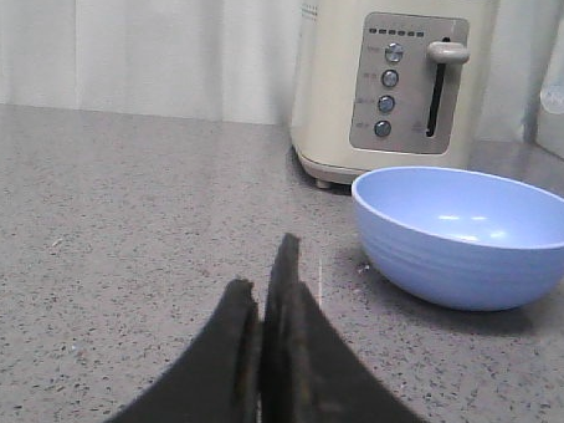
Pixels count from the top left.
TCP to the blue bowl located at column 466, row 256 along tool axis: 17.3 centimetres.
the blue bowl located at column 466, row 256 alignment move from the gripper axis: Right 9.8 centimetres and down 6.6 centimetres.
